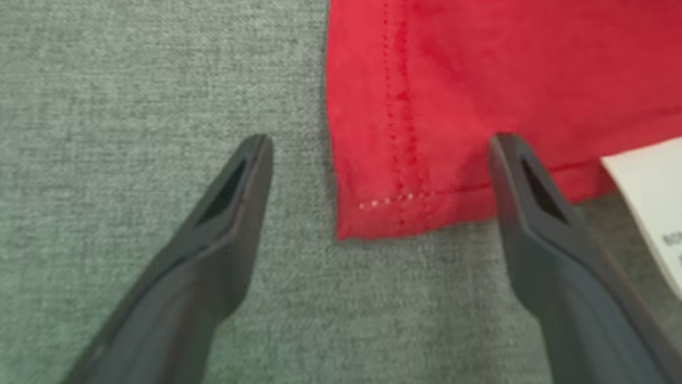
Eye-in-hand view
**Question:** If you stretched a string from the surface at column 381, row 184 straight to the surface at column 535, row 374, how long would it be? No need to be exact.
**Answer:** 4cm

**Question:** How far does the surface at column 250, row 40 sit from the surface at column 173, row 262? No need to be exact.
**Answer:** 5cm

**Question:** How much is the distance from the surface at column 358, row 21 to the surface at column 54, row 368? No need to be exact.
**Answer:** 8cm

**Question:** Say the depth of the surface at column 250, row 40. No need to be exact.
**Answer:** 11cm

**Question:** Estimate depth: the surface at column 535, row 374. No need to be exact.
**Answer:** 10cm

